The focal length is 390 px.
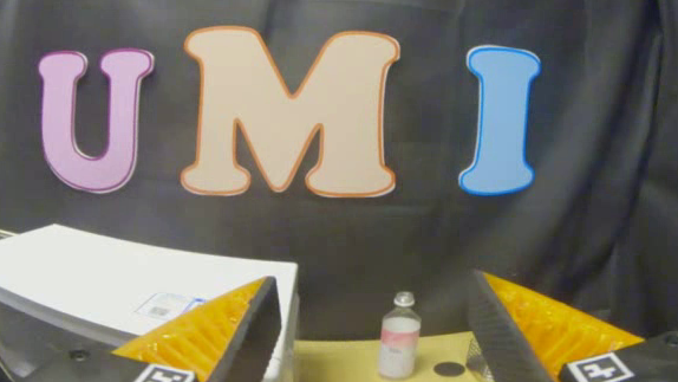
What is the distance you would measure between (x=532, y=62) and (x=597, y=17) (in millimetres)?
257

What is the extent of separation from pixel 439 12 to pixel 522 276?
628 millimetres

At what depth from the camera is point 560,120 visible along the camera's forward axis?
67.0 cm

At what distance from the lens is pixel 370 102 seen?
2.042 feet

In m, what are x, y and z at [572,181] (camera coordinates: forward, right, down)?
(0.669, 0.473, -0.002)

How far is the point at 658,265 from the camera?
606 millimetres

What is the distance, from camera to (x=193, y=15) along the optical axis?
1.868 feet

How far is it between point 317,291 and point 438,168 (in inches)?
13.25

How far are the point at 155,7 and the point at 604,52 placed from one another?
938 mm

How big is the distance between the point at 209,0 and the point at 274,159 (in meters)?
0.346

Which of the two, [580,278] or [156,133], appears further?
[580,278]

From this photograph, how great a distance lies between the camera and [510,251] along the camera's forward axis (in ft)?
2.289

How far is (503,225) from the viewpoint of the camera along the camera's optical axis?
69.5 cm

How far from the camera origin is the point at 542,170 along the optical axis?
0.684 m

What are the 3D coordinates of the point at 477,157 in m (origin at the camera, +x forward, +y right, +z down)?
(0.661, 0.255, -0.063)

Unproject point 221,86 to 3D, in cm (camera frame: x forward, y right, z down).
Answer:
(59.4, -20.2, -19.1)

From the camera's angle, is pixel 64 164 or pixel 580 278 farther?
pixel 580 278

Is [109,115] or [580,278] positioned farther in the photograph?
[580,278]

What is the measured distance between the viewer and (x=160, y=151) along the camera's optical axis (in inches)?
23.96

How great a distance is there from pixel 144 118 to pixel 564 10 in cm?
89.1

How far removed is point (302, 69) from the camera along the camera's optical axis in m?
0.604
